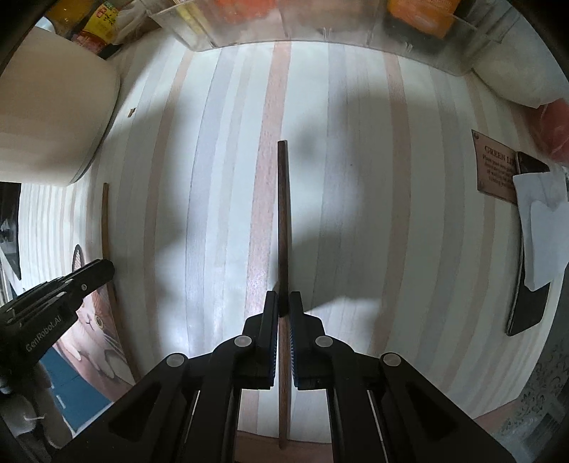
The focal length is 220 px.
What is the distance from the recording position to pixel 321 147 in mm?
120

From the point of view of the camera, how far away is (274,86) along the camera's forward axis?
12.0 cm

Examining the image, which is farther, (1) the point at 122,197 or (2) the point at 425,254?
(1) the point at 122,197

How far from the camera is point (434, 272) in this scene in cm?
11.6

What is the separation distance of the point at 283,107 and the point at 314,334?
0.424 feet

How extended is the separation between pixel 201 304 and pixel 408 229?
0.142 meters

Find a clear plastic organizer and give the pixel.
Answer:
(319, 25)

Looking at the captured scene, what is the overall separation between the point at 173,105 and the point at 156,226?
0.313 feet

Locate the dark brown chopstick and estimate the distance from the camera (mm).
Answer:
(282, 221), 127 mm

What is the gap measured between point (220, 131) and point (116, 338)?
218mm

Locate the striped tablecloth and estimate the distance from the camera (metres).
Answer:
(355, 178), 0.119 metres

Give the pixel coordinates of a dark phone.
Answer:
(526,291)

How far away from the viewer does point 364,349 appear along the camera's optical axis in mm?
126

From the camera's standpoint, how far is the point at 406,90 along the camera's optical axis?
4.19 inches

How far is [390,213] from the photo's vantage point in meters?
0.117

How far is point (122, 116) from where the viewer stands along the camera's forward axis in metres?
0.139

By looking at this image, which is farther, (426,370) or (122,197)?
(122,197)

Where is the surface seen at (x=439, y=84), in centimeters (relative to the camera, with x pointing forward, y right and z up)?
(10.0, 11.8, 11.8)

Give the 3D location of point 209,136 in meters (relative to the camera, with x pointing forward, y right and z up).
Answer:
(0.129, -0.049, 0.070)

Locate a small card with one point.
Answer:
[493,166]

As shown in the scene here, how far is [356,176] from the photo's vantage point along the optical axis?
4.67 inches
